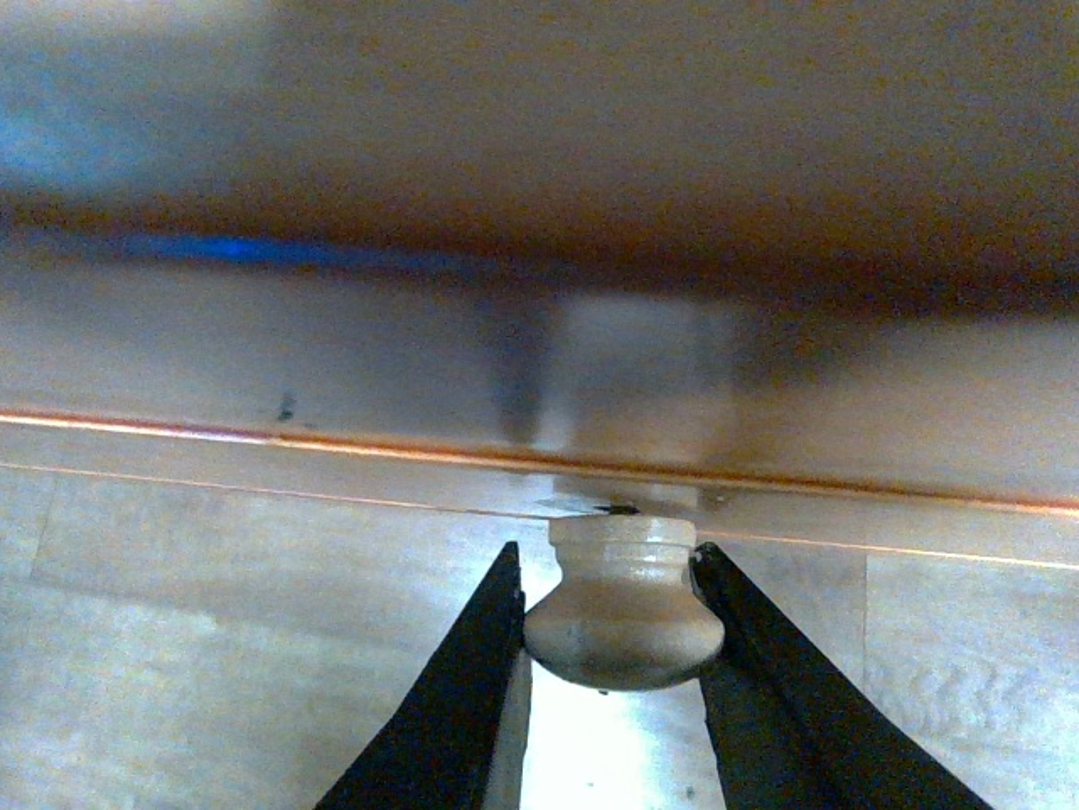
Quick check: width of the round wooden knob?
2.0 cm

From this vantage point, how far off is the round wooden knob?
8.0 cm

